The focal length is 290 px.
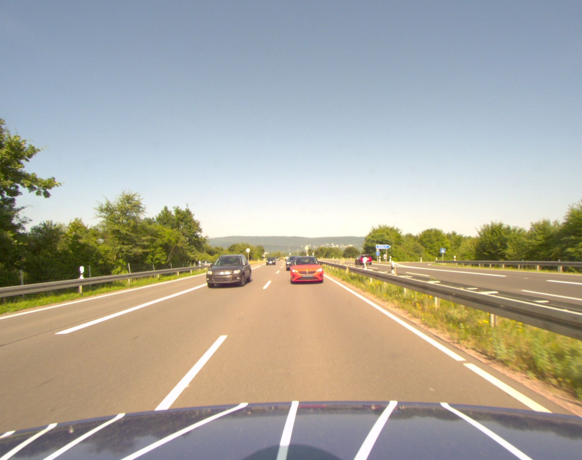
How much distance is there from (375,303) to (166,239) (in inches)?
959

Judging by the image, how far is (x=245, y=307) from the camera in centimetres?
922

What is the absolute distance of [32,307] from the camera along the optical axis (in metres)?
10.7

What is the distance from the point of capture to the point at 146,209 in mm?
23074

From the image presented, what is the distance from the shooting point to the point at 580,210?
22284mm

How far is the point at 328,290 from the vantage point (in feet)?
39.6

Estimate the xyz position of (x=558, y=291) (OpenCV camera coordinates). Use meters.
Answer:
(10.51, 2.44, 11.08)

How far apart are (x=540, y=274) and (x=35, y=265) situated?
28.5 m

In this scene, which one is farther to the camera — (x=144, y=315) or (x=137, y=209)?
(x=137, y=209)

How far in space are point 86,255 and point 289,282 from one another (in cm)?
1255

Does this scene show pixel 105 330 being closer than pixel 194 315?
Yes

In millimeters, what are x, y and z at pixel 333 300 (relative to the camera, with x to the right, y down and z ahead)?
(1436, 2436, 9767)

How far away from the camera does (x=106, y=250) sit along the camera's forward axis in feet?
66.1

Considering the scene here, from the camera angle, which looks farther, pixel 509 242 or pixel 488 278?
pixel 509 242

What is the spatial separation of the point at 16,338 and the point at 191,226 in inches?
1528

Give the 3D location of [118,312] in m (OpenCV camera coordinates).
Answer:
(-5.53, 2.68, 9.17)

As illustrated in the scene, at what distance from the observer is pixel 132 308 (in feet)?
32.4

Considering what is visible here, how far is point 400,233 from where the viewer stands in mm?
73055

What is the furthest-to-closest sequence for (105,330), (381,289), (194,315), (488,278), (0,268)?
(488,278), (0,268), (381,289), (194,315), (105,330)

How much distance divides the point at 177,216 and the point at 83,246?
84.1 ft

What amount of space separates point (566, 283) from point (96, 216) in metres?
29.1

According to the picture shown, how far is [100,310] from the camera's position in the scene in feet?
32.4

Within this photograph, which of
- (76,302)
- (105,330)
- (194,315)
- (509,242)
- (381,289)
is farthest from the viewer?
(509,242)
